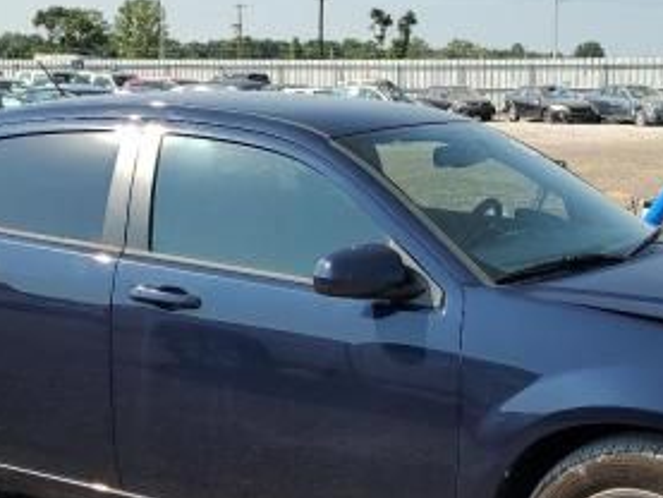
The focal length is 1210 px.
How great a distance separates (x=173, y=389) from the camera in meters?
3.70

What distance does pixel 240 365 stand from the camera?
11.7ft

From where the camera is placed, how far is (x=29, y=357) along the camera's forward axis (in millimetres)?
3986

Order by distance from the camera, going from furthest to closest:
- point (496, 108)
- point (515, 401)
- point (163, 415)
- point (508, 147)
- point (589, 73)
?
point (589, 73), point (496, 108), point (508, 147), point (163, 415), point (515, 401)

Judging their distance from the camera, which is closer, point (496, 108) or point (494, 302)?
point (494, 302)

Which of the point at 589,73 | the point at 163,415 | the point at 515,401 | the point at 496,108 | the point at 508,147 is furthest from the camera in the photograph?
the point at 589,73

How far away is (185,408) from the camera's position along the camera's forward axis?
12.1ft

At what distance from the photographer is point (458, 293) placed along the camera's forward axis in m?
3.32

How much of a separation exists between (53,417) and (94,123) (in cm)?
98

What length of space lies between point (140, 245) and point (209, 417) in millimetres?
606

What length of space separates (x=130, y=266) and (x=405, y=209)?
91cm

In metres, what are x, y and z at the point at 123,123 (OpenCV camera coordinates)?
(-0.69, -0.42, 4.11)

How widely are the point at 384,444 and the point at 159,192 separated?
1.14 metres

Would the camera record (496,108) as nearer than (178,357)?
No

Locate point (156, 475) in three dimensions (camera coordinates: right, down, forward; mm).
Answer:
(-522, 681, 3790)

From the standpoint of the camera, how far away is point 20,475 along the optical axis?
162 inches

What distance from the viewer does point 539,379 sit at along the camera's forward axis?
10.3 ft

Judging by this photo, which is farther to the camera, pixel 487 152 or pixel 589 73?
pixel 589 73

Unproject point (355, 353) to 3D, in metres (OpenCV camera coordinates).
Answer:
(0.07, 0.29, 3.39)

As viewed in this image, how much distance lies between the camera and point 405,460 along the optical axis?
334 centimetres

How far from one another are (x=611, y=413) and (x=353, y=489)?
81 cm

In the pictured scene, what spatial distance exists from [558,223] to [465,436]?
990mm

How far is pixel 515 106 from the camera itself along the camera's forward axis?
5084 cm
